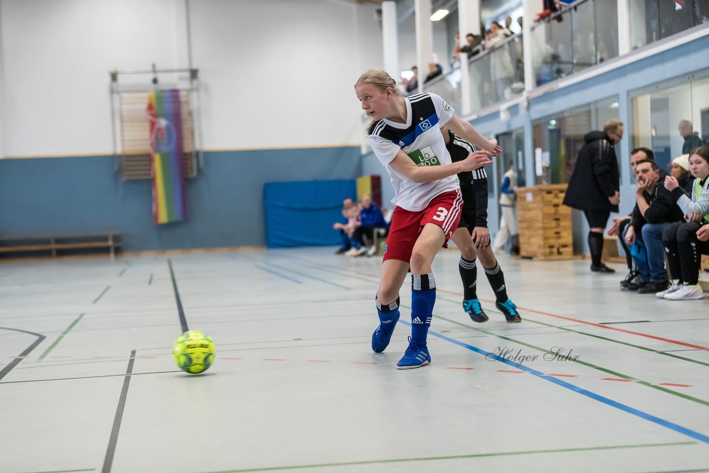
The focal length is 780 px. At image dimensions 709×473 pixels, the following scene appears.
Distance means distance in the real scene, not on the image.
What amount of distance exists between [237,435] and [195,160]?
22.8 m

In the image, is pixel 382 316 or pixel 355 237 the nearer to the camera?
pixel 382 316

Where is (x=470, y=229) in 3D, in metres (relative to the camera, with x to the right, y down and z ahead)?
(0.84, -0.05, 5.59)

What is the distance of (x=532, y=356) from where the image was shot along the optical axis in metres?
4.14

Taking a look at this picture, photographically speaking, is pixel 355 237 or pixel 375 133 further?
pixel 355 237

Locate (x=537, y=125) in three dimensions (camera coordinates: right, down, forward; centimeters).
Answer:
(339, -206, 1437)

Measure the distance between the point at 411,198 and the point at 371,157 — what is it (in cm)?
2068

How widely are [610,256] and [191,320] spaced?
23.7ft

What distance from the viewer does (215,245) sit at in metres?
25.3

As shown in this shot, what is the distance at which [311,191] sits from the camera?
25859 mm

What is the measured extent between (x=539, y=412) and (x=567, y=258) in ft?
33.0

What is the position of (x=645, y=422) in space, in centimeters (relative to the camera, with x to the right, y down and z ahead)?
(102, 65, 272)

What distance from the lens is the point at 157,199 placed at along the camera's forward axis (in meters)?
24.6

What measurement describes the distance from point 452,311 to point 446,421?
11.8 ft

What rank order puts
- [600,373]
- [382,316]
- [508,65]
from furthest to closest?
1. [508,65]
2. [382,316]
3. [600,373]

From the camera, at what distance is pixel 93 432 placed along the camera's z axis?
9.46ft

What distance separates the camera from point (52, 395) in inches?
143

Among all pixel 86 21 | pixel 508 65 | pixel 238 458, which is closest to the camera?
pixel 238 458

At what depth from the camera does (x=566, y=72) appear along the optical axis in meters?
13.2

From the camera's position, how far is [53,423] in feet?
10.0

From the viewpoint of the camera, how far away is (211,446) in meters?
2.63

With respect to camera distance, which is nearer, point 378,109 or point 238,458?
point 238,458

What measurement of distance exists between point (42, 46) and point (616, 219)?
20.9 meters
